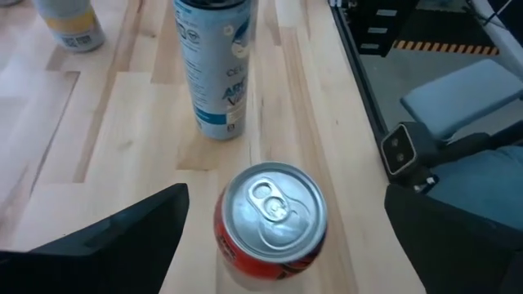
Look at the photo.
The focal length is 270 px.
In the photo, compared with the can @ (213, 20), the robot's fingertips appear lower.
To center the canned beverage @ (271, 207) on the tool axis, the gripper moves 0.006m left and 0.021m down.
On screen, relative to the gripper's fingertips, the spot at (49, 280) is lower.
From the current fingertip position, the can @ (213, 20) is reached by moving 0.044m left, 0.076m up and 0.099m forward.
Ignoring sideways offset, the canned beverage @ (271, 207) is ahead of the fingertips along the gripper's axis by 0.025m.
